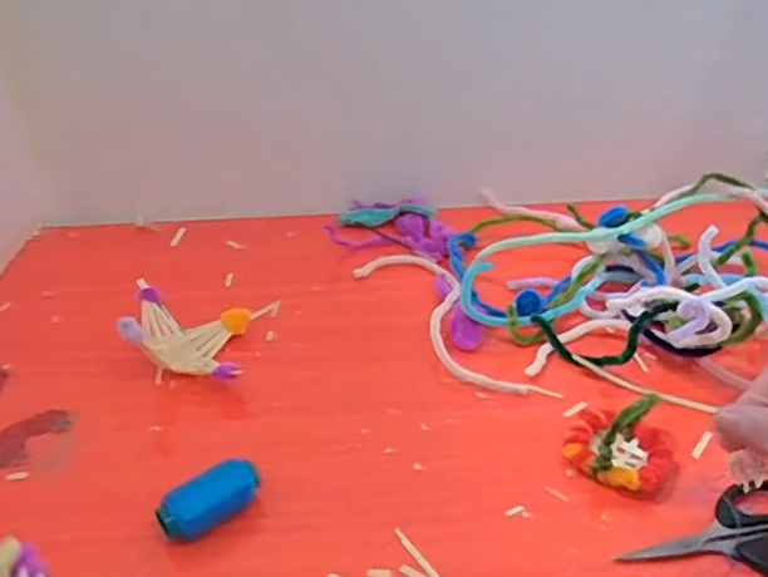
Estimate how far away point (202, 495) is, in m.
0.374
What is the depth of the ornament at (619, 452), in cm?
42.4
